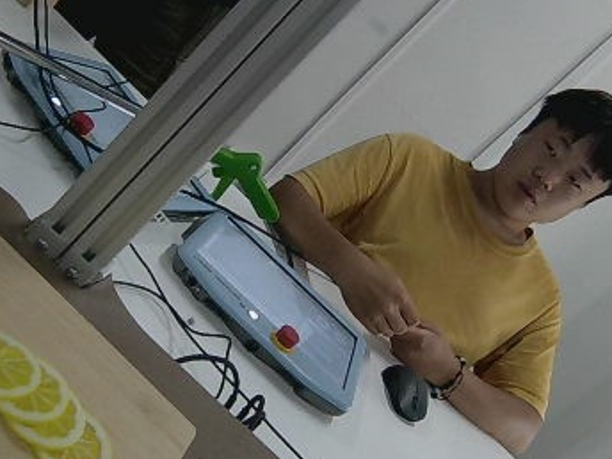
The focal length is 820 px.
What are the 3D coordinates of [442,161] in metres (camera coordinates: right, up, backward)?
(0.257, 0.129, -1.548)

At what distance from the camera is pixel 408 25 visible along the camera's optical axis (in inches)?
95.09

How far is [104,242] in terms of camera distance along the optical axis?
0.64 meters

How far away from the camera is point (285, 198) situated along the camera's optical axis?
4.511 feet

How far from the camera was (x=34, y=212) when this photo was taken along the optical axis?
2.885 feet

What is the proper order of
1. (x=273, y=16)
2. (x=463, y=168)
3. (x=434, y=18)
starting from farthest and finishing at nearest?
(x=434, y=18) > (x=463, y=168) > (x=273, y=16)

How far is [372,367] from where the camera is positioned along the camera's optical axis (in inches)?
49.56

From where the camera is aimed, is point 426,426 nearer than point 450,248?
Yes

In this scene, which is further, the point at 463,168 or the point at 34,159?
the point at 463,168

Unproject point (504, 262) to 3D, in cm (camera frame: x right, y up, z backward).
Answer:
(36.6, -6.1, -151.7)

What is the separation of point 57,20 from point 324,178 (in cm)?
51.6

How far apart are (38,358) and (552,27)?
213.3cm

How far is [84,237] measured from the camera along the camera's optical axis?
64.1 cm

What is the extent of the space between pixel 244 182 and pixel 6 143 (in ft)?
1.16

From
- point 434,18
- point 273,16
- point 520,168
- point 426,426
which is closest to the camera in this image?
point 273,16

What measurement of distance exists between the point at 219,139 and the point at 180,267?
17.08 inches

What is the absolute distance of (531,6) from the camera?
2.35 meters

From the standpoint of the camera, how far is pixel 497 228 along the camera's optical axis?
4.983ft

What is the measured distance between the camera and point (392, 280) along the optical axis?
1.28 metres

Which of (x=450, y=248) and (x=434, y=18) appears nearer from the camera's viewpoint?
(x=450, y=248)

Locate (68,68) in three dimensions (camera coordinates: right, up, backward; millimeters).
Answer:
(-300, 204, -1039)

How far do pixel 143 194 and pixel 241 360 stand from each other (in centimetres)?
40.4

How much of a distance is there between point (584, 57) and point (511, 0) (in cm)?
26.9
